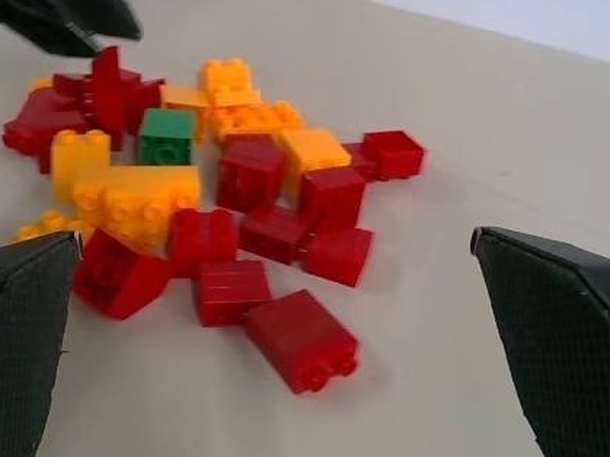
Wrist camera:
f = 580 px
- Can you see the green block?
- Yes.
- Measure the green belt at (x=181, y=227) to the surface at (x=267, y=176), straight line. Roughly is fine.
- No green belt in this image.
